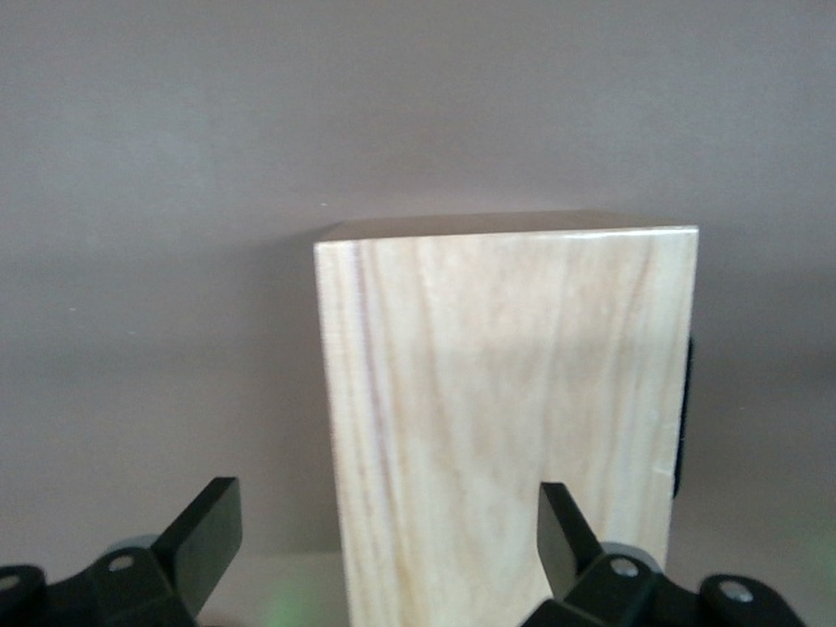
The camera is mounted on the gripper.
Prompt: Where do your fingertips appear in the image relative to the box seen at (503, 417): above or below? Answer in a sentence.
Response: The fingertips appear below the box seen at (503, 417) in the image.

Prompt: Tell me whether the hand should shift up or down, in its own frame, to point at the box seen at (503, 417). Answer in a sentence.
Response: Shift down.

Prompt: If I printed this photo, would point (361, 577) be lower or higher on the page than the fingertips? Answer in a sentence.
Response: In the photo, point (361, 577) appears lower than the fingertips.

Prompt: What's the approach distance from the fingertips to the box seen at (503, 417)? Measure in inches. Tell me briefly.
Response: 8 in forward.

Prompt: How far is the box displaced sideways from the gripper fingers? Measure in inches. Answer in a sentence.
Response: My estimate is 3 in right.

